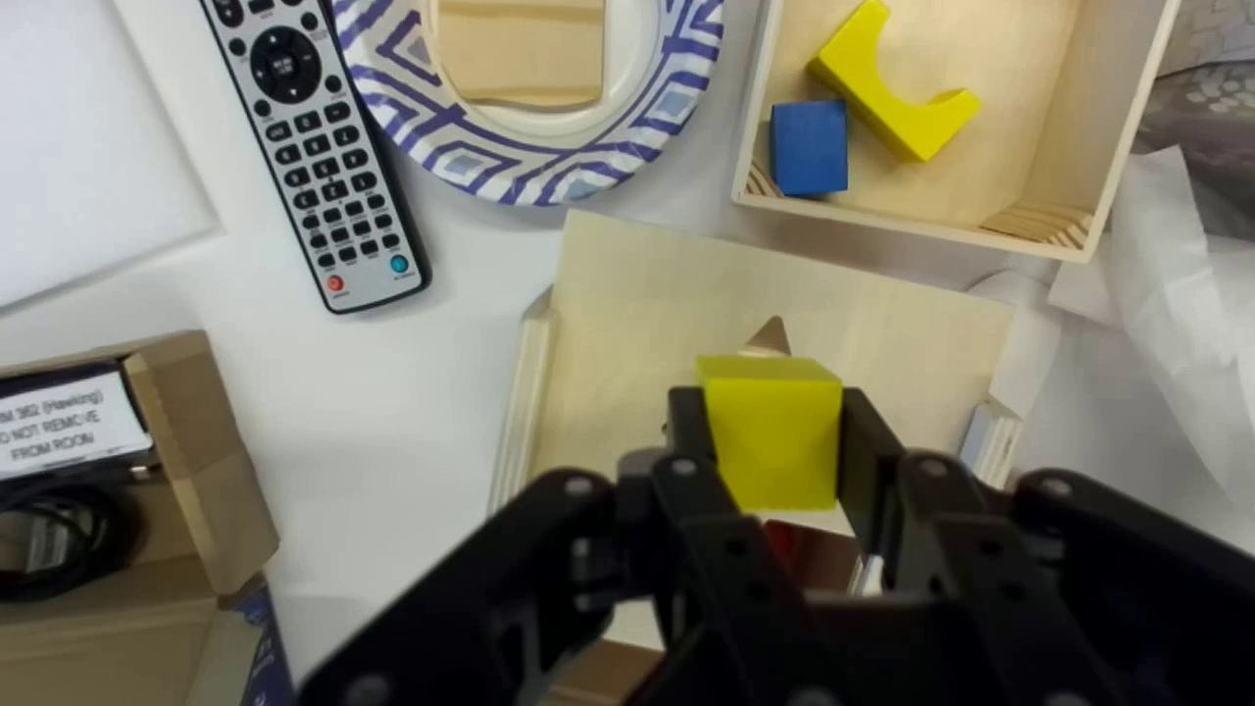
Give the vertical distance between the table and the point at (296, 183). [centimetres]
2.2 centimeters

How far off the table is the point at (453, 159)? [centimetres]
3.5 centimeters

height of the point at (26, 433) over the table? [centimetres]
3.1 centimeters

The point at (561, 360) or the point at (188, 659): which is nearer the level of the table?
the point at (188, 659)

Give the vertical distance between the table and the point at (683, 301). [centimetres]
12.8 centimeters

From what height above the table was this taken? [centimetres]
32.5 centimeters

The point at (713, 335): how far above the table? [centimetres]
12.8 centimeters

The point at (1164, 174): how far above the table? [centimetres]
3.4 centimeters

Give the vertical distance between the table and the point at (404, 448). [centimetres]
0.0 centimeters

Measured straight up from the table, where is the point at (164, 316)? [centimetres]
0.0 centimeters

